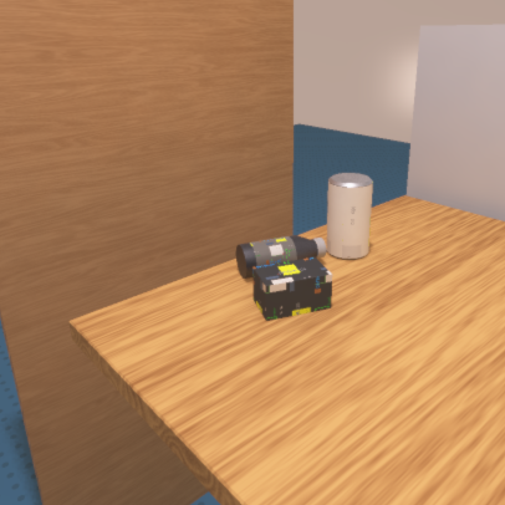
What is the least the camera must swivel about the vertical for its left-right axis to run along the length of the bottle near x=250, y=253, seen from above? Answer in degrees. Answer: 19
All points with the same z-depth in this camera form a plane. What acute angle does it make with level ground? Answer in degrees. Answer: 65
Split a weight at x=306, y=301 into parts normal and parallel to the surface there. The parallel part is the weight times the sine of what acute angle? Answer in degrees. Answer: 90
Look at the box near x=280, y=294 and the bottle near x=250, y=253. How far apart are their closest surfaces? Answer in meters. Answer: 0.045
